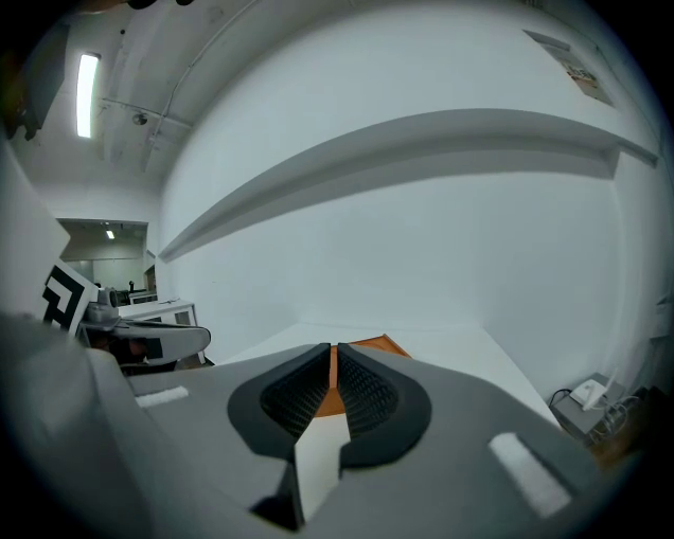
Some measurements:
Quick one: depth of the point at (241, 250)? Roughly is fine.
Answer: That's 98 cm.
How far into the scene is the point at (253, 253), counting from the camera? Roughly is fine.
Answer: It's roughly 92 cm from the lens.
What's the straight distance from the point at (353, 307) over to the point at (241, 250)? Roughly is fine.
Answer: That's roughly 83 cm.
What's the camera's distance to the point at (353, 307)? Roughly is fine.
Answer: I'd estimate 67 cm.
Tell me if the point at (251, 192) is beyond 50 cm from the camera. True or false?
Answer: true
Okay, the point at (281, 370) versus the point at (370, 191): which one's closer to the camera?
Answer: The closer one is the point at (281, 370).
Give me the depth of the point at (438, 194). Roughly is fine.
Answer: Looks like 51 cm.
